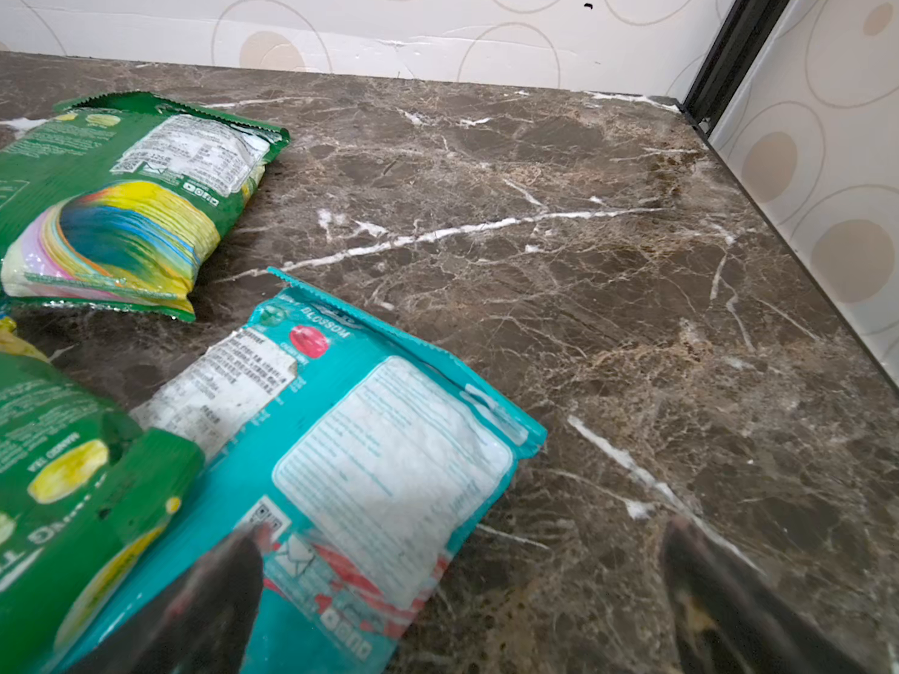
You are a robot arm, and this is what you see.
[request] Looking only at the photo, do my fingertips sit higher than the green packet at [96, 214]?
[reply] no
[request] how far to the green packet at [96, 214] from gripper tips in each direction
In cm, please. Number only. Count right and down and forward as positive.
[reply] [-15.9, -4.3, +11.9]
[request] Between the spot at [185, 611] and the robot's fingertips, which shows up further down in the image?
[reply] the spot at [185, 611]
